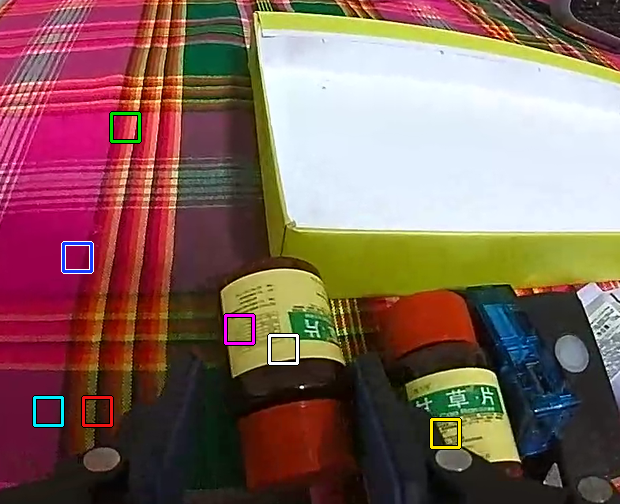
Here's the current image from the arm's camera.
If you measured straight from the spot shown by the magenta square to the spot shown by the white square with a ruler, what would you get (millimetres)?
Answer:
13
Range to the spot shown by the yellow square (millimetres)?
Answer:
104
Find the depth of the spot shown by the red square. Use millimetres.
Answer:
123
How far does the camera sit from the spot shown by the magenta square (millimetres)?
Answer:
115
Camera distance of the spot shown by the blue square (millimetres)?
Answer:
155
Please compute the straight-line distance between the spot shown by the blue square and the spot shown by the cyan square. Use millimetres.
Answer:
57
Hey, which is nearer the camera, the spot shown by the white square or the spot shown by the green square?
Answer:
spot shown by the white square
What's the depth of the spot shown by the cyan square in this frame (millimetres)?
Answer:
120
